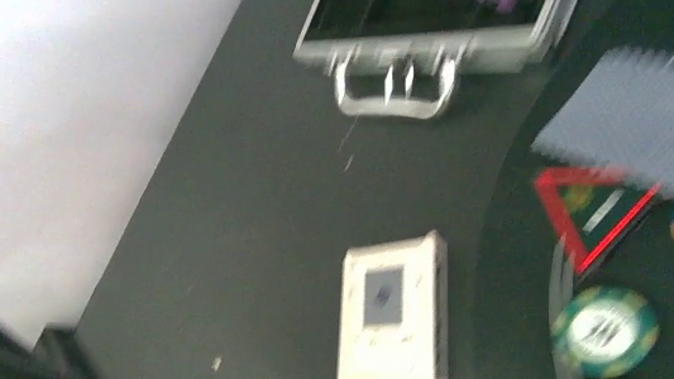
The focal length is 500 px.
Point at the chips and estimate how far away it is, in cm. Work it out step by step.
Location: (605, 331)
Edge pixels: (579, 366), (635, 292)
Apparent span = sqrt((635 - 579)**2 + (366 - 292)**2) = 93 px
Real span ~ 4.4 cm
Depth = focal length * real span / apparent span = 500 * 4.4 / 93 = 23.7 cm
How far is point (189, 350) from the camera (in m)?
0.460
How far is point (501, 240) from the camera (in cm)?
29.0
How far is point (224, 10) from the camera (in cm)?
64.2
